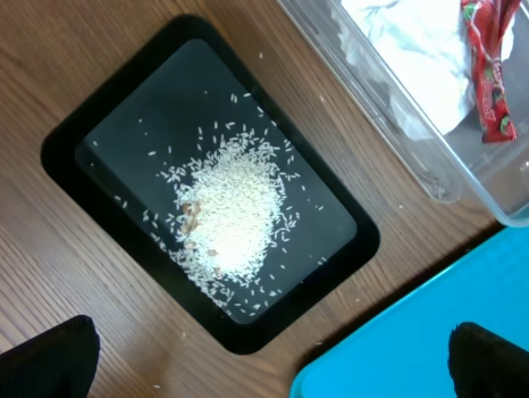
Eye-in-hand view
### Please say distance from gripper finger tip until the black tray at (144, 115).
Around 30.3 centimeters to the black tray.

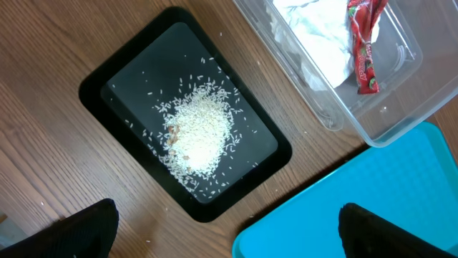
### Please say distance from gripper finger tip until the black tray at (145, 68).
Around 30.4 centimeters to the black tray.

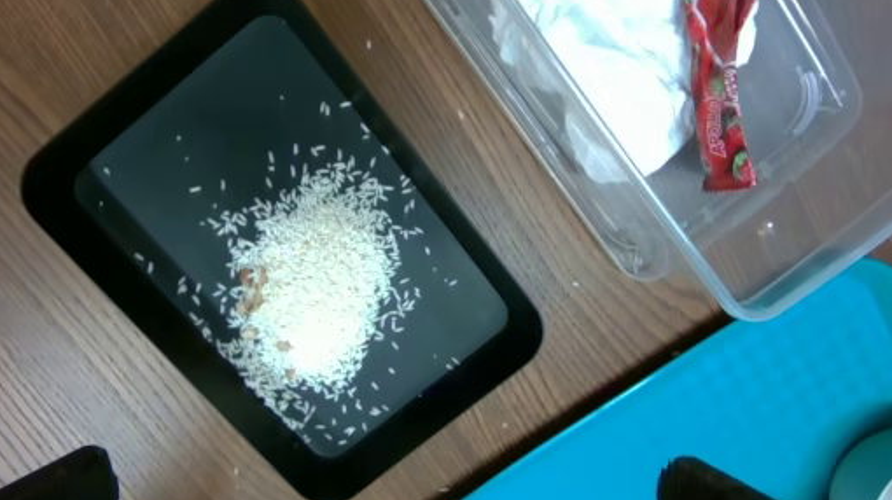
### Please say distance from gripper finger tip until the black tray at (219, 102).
Around 29.9 centimeters to the black tray.

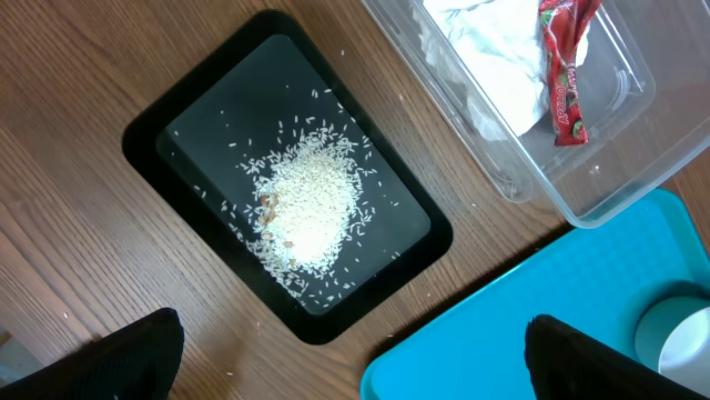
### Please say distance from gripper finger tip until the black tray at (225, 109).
Around 30.4 centimeters to the black tray.

